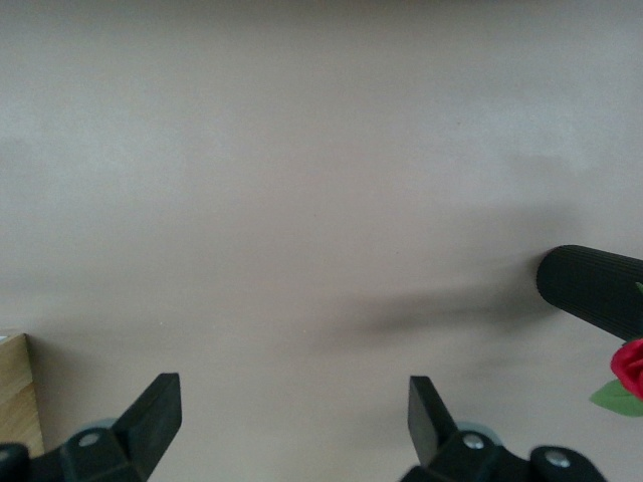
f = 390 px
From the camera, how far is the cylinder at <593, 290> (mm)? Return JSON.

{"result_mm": 460}

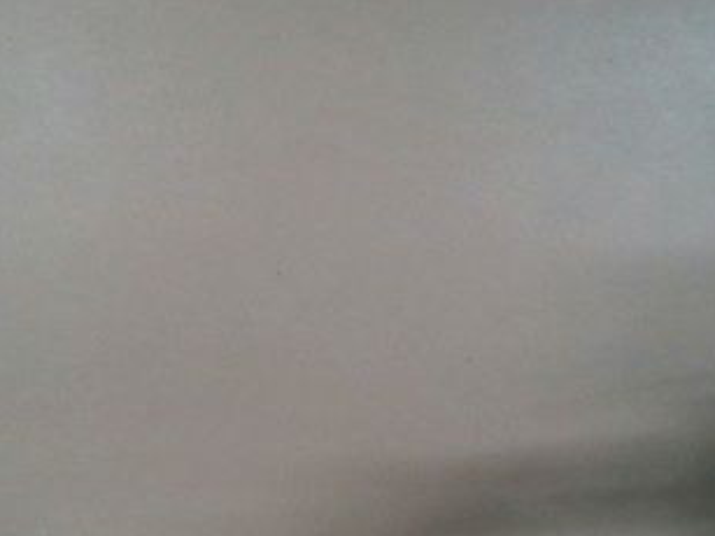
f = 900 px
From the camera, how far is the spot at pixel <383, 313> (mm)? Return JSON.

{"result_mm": 561}

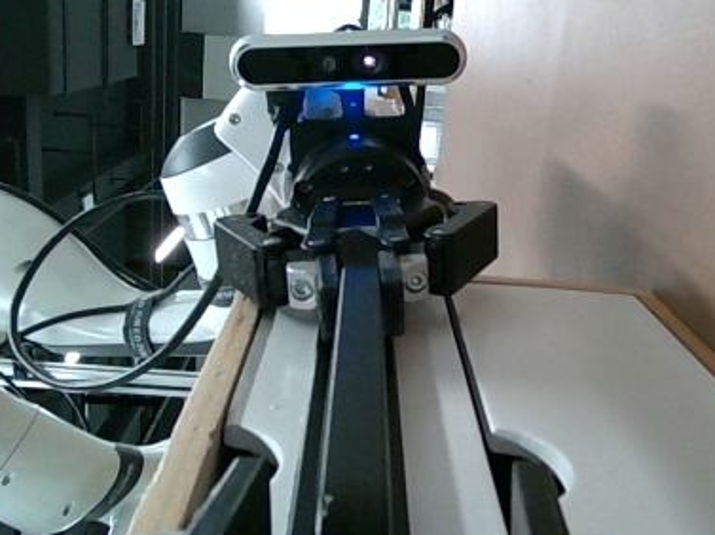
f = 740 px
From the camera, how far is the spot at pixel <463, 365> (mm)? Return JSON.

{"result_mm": 273}

